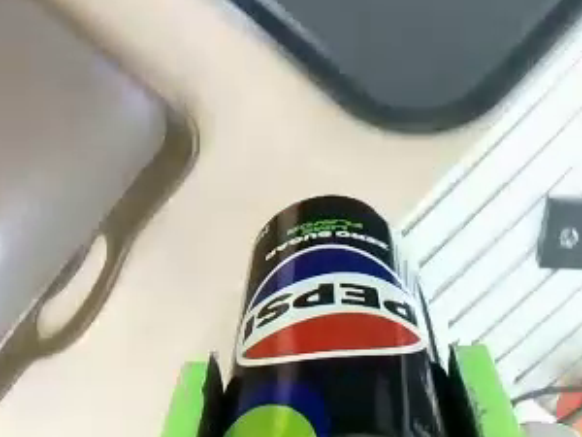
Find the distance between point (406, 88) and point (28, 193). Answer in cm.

22.3 cm

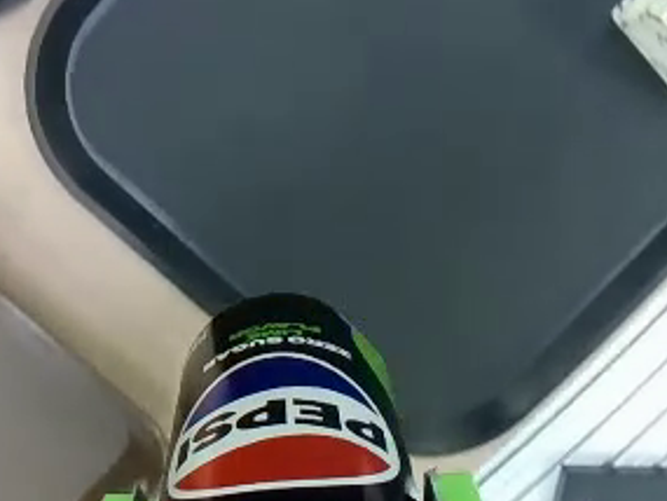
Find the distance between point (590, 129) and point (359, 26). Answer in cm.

10.7 cm

